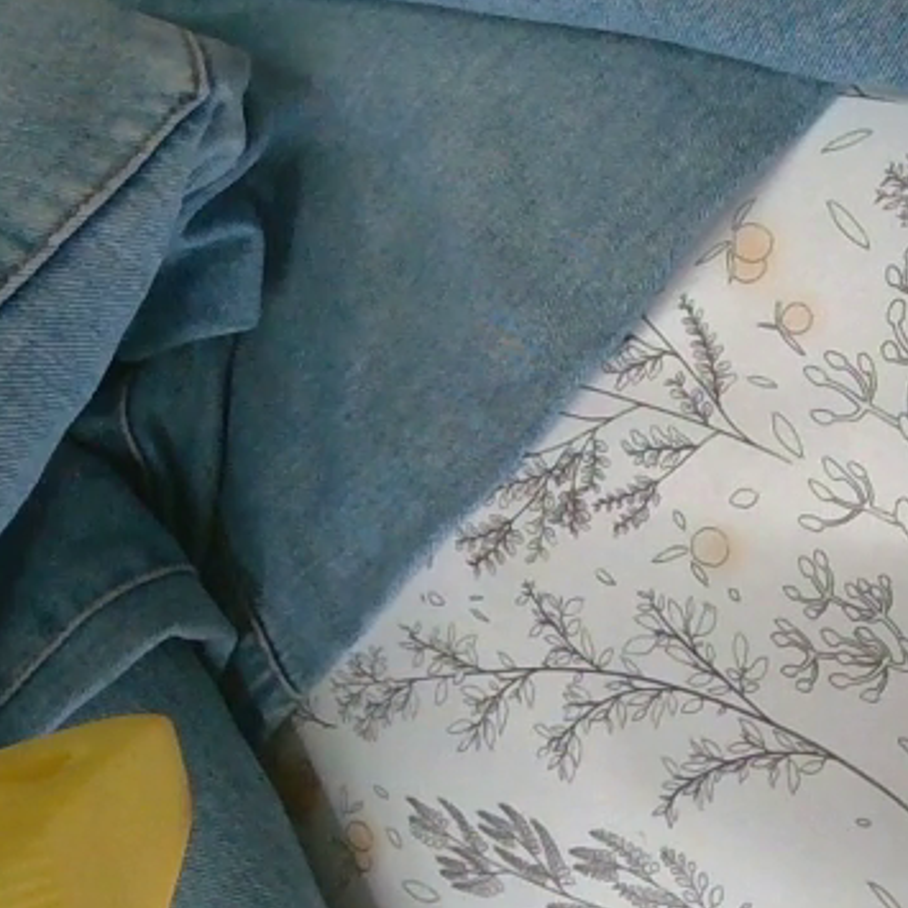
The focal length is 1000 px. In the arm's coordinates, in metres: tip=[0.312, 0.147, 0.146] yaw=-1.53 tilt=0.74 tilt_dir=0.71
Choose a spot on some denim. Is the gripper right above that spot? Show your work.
Denim: at (364, 93)
Spot straight below the gripper: (879, 614)
Offset right in the image: about -0.130 m
Offset up in the image: about 0.139 m
Image right, in the arm's axes = (cos(yaw), sin(yaw)) = (cos(-1.53), sin(-1.53)) = (0.041, -0.999)
Image up, in the arm's axes = (-sin(yaw), cos(yaw)) = (0.999, 0.041)
Move = offset right * image right + offset up * image up = -0.130 * (0.041, -0.999) + 0.139 * (0.999, 0.041) = (0.134, 0.136) m
Goal = tip + move = (0.312, 0.147) + (0.134, 0.136) = (0.446, 0.283) m
Distance to move = sqrt(0.134^2 + 0.136^2) = 0.191 m
Lined up (within 0.02 m)? 0.191 >= 0.02, so no
